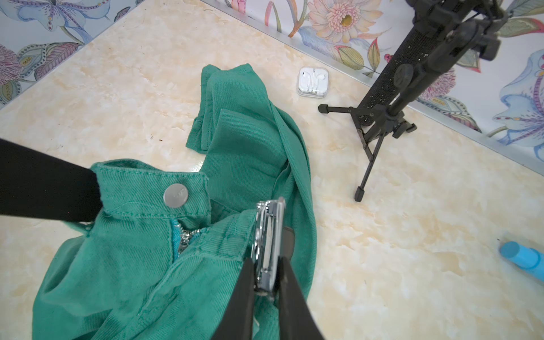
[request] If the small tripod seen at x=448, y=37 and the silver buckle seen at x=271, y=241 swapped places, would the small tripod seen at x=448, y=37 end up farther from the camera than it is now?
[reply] no
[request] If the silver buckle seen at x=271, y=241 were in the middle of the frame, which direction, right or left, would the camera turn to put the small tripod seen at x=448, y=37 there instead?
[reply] right
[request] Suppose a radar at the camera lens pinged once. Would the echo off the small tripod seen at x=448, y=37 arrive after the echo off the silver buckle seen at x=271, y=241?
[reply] yes
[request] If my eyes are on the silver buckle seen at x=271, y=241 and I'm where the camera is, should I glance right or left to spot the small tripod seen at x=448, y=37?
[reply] right
